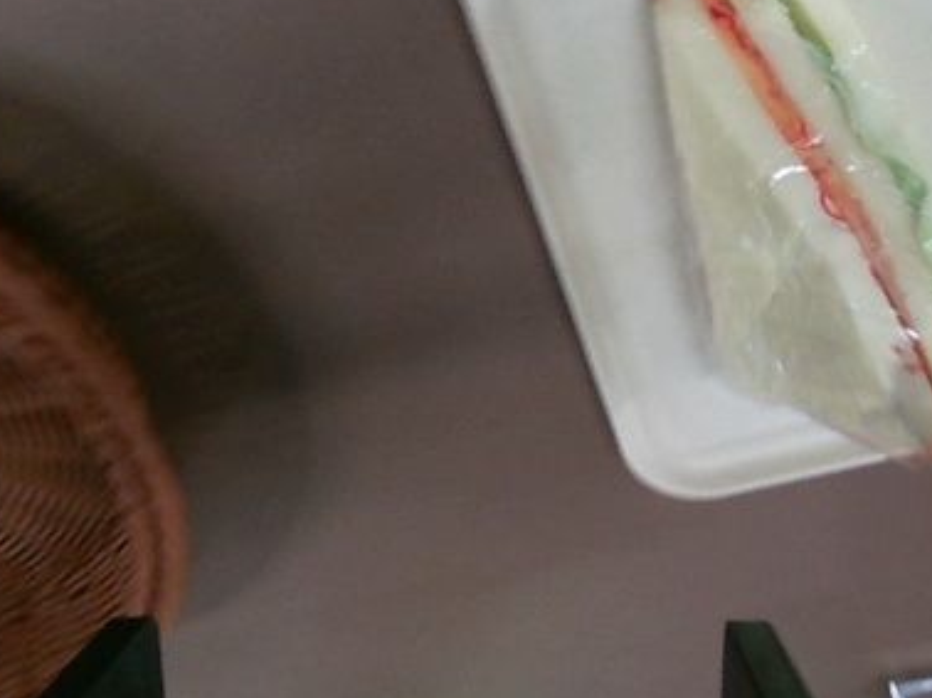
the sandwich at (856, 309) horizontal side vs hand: right
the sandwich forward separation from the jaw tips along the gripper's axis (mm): 98
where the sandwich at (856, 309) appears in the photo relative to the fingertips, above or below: above
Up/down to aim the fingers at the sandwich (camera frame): up
